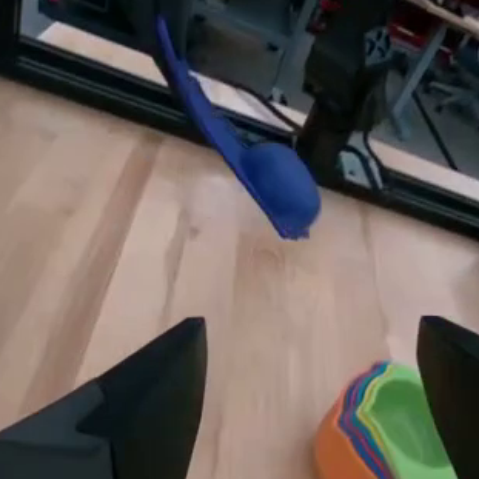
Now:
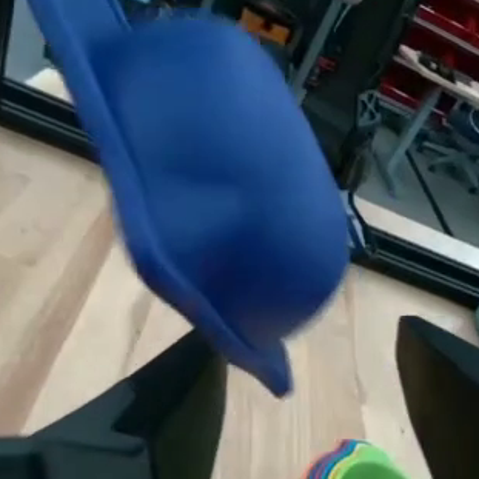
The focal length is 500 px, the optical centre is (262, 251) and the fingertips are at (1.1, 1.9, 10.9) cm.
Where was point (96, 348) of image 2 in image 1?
[138, 290]
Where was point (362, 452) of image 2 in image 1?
[394, 370]
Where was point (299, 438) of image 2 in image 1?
[330, 361]
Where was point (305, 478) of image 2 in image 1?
[343, 394]
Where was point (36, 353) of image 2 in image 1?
[85, 293]
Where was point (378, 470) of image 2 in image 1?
[409, 386]
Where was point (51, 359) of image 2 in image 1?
[100, 299]
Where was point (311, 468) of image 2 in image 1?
[349, 386]
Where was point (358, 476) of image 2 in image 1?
[391, 391]
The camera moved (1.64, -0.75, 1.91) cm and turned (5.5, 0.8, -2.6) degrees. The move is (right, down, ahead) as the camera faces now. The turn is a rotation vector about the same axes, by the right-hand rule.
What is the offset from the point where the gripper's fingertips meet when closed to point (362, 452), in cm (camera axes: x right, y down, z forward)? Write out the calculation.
Same point in image 1: (394, 370)
Lens distortion: small
Without the rotation = (394, 370) rotated by (-5.5, -0.8, 2.6) degrees = (383, 427)
Shift in y = 427 - 452 = -25 px
Pixels from centre = 427 - 251 = 176 px
Depth = (focal length × move down - pixels from centre × move ahead) / shift = (500 × (-0.75) - 176 × 1.91) / (-25) = (-375 - 336.16) / (-25) = -711.16 / (-25) = 28.4 cm
Right of the camera = (x - centre x) × depth / focal length = (362 - 262) × 28.4 / 500 = 5.7 cm
Down from the camera = (y - centre y) × depth / focal length = (452 - 251) × 28.4 / 500 = 11.4 cm
Offset = (right, down, depth) - fingertips = (5.7, 11.4, 28.4) - (1.1, 1.9, 10.9) = (4.6, 9.5, 17.5) cm
Between the fingers? no
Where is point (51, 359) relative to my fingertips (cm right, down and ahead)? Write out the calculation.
Same point in image 1: (100, 299)
Lens distortion: small
Without the rotation = (100, 299) rotated by (-5.5, -0.8, 2.6) degrees = (87, 341)
Shift in x = 87 - 51 = 36 px
Pixels from centre = 87 - 262 = -175 px
Depth = (focal length × move right - pixels from centre × move ahead) / shift = (500 × 1.64 - (-175) × 1.91) / 36 = (820 - (-334.25)) / 36 = 1154.25 / 36 = 32.1 cm
Right of the camera = (x - centre x) × depth / focal length = (51 - 262) × 32.1 / 500 = -13.5 cm
Down from the camera = (y - centre y) × depth / focal length = (359 - 251) × 32.1 / 500 = 6.9 cm
Offset = (right, down, depth) - fingertips = (-13.5, 6.9, 32.1) - (1.1, 1.9, 10.9) = (-14.6, 5.0, 21.2) cm
Between the fingers? no
